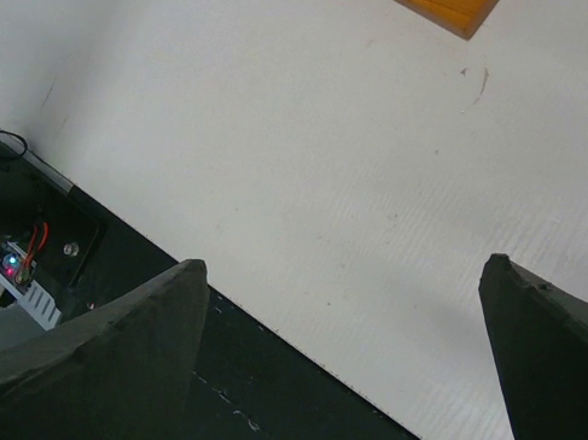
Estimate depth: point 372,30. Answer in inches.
15.5 in.
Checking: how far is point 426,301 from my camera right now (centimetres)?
34.8 cm.
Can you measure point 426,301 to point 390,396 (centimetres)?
6.8 cm.
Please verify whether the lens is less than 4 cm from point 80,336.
No.
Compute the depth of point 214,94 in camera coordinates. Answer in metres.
0.459 m.
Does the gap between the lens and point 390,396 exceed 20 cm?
Yes.
